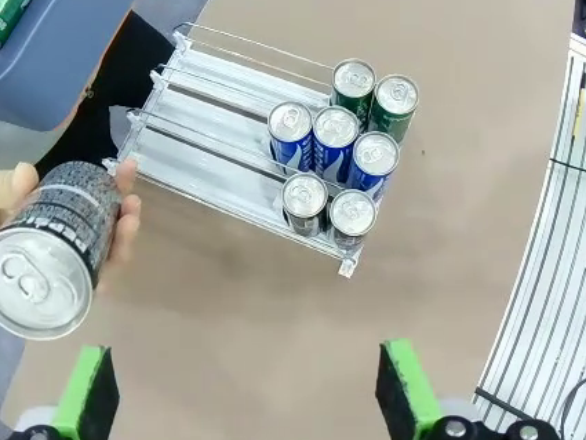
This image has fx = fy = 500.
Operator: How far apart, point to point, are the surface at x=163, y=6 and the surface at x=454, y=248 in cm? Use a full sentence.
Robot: The estimated distance from the surface at x=454, y=248 to the surface at x=163, y=6 is 163.7 cm.
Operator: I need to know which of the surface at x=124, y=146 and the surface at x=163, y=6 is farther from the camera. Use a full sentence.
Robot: Between the surface at x=124, y=146 and the surface at x=163, y=6, the greater distance from the camera belongs to the surface at x=163, y=6.
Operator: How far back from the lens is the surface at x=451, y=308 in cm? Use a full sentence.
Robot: The surface at x=451, y=308 has a depth from the camera of 63.8 cm.
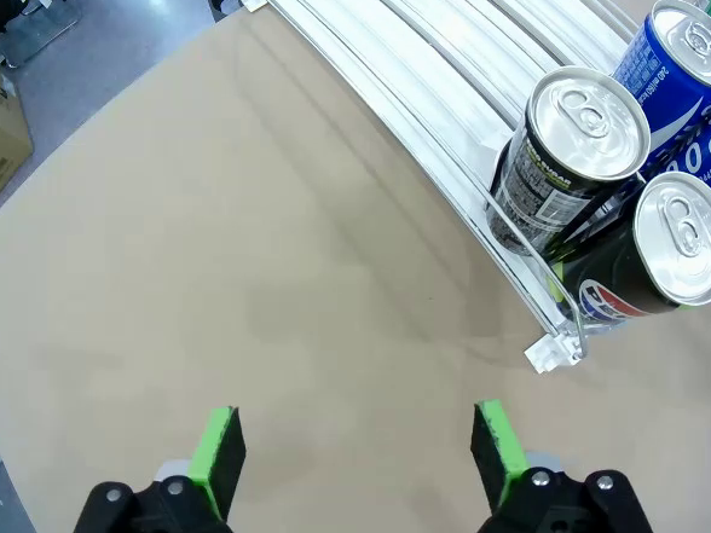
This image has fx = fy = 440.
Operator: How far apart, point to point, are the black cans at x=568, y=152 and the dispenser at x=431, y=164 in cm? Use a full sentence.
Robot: The estimated distance from the dispenser at x=431, y=164 to the black cans at x=568, y=152 is 13.2 cm.
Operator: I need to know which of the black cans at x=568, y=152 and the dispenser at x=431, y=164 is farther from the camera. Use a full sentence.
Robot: Between the black cans at x=568, y=152 and the dispenser at x=431, y=164, the greater distance from the camera belongs to the dispenser.
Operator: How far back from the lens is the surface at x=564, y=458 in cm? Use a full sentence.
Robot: The surface at x=564, y=458 has a depth from the camera of 23.0 cm.
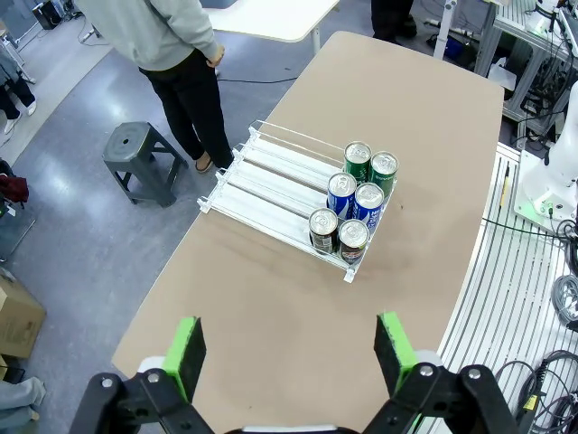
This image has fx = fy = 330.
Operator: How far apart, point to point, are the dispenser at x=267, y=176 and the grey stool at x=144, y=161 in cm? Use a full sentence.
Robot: The estimated distance from the grey stool at x=144, y=161 to the dispenser at x=267, y=176 is 103.6 cm.
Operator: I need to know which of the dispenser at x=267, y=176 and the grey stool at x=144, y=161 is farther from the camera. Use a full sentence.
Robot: Between the dispenser at x=267, y=176 and the grey stool at x=144, y=161, the greater distance from the camera belongs to the grey stool.
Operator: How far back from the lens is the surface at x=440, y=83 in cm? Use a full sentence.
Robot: The surface at x=440, y=83 has a depth from the camera of 83.4 cm.
